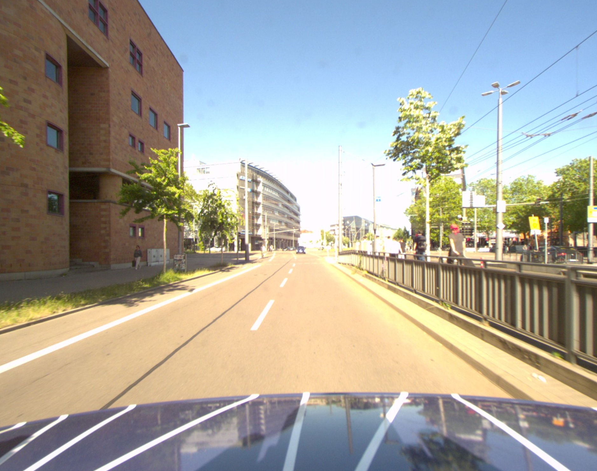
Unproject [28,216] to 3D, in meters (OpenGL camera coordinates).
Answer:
(-12.19, 0.85, -13.59)

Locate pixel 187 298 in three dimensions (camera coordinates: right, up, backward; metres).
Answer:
(-3.80, -2.18, -10.03)

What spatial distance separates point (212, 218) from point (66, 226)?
32.9 ft

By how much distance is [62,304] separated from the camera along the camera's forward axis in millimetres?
8566

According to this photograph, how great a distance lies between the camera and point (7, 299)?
30.7ft

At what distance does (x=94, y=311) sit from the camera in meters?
8.32

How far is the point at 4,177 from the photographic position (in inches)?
509

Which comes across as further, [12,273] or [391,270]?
[12,273]

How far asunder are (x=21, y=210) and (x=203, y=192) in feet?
184

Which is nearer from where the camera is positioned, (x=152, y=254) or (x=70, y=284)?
(x=70, y=284)

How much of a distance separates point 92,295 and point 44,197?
742 centimetres

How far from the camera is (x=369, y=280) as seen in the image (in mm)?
11406

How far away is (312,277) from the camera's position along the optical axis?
15079 mm

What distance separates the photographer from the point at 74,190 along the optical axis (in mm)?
25184

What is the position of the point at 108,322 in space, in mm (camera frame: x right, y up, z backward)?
(-4553, -2086, -7032)

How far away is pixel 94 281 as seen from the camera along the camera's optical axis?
14025 millimetres

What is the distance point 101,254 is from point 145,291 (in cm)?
979

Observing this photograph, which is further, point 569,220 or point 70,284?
point 569,220

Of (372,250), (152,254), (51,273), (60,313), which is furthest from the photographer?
(152,254)

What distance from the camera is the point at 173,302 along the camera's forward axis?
9.24m

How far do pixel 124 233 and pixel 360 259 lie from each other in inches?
647

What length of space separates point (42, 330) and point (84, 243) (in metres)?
14.9

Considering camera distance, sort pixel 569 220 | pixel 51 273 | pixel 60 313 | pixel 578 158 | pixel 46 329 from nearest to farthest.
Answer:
pixel 46 329 < pixel 60 313 < pixel 51 273 < pixel 569 220 < pixel 578 158
